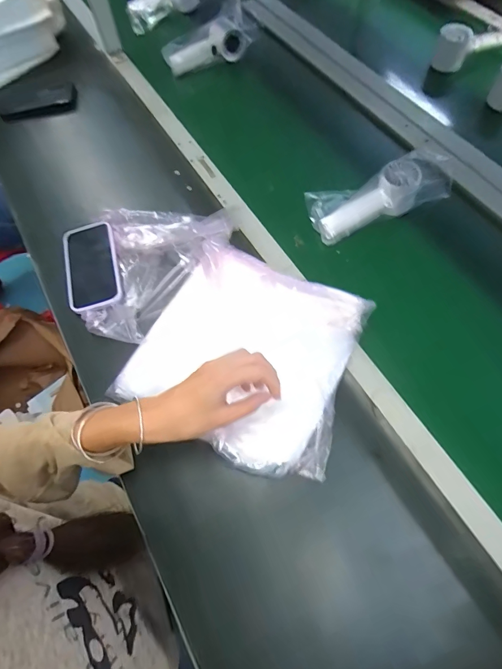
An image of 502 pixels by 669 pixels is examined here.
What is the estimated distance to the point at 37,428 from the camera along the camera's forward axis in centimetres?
37.6

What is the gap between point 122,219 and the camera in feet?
1.912

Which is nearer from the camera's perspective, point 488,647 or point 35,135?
point 488,647

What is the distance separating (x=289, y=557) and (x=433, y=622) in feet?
0.544

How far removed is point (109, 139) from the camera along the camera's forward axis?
80.7 centimetres

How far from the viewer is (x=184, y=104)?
798 mm

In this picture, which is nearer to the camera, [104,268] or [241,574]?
[241,574]

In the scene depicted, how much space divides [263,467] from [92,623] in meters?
0.199

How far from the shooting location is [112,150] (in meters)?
0.822

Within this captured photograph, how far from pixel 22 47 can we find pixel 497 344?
100.4 centimetres

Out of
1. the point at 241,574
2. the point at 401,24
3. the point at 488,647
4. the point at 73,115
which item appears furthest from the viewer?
the point at 401,24

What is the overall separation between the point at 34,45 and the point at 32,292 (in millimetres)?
1011

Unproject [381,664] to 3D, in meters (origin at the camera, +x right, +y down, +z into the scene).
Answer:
(0.138, 0.349, 0.389)

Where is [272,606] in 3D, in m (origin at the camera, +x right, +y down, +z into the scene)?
(0.026, 0.330, 0.447)

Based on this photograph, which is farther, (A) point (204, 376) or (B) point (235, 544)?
(B) point (235, 544)

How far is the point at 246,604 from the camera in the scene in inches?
17.77

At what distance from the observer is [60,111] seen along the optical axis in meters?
0.711

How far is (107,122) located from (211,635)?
35.65 inches

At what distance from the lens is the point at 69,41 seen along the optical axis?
76.3cm

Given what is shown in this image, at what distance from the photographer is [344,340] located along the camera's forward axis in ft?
1.505

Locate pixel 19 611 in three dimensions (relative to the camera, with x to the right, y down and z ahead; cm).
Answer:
(-14.5, 17.3, 23.0)

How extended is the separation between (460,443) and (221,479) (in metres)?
0.324

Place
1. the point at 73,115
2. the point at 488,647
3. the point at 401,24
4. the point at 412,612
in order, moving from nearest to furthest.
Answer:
the point at 488,647
the point at 412,612
the point at 73,115
the point at 401,24
